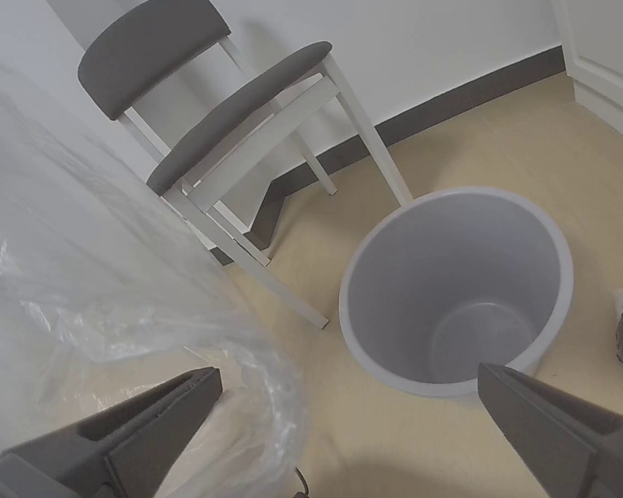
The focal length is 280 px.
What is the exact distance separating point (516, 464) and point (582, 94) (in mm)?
839

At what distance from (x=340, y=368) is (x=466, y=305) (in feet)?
0.86

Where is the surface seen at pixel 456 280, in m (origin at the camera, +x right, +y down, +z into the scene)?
(0.218, 0.050, 0.392)

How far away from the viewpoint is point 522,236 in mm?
250

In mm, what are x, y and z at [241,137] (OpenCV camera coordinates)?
(-115, -176, 428)

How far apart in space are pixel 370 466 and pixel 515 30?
113.9 cm

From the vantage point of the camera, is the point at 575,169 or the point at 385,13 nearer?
the point at 575,169

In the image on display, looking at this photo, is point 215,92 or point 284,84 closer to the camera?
point 284,84

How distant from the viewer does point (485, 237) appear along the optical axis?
30.9cm

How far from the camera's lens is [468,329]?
40.7 cm

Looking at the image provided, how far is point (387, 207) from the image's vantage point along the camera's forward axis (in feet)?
2.42

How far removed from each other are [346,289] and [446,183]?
0.50 metres

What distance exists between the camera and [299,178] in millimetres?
1092

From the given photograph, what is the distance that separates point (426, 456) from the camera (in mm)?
335

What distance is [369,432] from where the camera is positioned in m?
0.41

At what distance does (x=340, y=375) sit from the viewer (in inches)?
20.20

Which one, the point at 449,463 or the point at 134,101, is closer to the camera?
the point at 449,463

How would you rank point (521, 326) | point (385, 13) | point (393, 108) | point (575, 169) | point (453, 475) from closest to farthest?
point (453, 475) → point (521, 326) → point (575, 169) → point (385, 13) → point (393, 108)

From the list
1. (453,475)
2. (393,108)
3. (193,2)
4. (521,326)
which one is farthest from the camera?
(393,108)

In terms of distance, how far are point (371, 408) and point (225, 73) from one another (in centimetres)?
100.8

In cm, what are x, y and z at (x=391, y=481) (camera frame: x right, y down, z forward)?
(10.8, 34.7, 33.9)

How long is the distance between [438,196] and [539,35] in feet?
2.75

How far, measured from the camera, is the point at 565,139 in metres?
0.48
